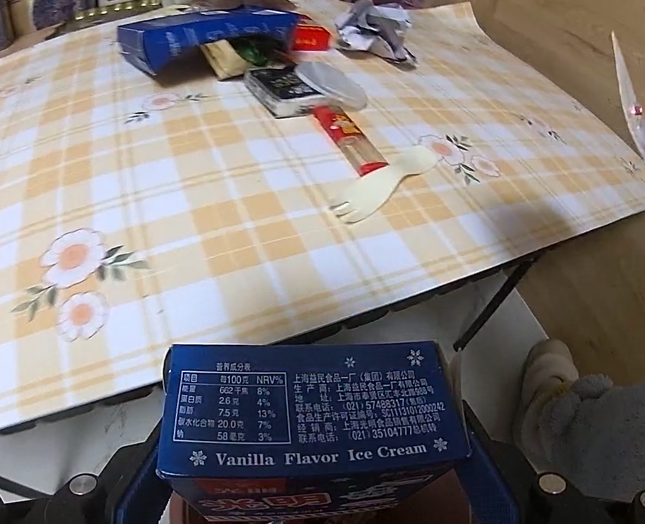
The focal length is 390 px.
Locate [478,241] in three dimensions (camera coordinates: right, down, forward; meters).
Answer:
(0.098, -0.014, 0.229)

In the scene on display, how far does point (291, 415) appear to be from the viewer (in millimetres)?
93

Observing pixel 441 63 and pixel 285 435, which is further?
pixel 441 63

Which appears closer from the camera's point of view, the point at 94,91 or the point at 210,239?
the point at 210,239

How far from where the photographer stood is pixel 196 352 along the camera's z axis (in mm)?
103

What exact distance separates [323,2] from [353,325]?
609 mm

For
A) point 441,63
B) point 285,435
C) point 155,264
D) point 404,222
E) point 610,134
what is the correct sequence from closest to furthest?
point 285,435 → point 155,264 → point 404,222 → point 441,63 → point 610,134

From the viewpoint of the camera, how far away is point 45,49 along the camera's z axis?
1.195 feet

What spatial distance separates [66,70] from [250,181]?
0.304 meters

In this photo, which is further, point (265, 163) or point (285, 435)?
point (265, 163)

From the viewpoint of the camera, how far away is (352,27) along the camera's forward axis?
381 mm

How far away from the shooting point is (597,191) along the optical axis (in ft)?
1.059

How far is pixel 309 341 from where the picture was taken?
0.174 m

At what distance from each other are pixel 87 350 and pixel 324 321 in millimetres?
109

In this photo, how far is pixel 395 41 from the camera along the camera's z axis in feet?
1.226

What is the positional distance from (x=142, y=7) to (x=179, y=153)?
2.021 feet

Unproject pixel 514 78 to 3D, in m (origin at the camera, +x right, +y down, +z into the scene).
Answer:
(0.294, -0.290, 0.498)

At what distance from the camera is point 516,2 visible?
25.17 inches

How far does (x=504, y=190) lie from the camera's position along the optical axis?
273 mm

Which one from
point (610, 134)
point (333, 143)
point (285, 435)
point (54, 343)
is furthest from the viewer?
point (610, 134)

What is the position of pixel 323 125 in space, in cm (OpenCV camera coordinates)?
(0.1, -10.2, 27.5)

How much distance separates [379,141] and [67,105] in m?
0.271

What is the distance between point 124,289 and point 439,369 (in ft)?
0.469
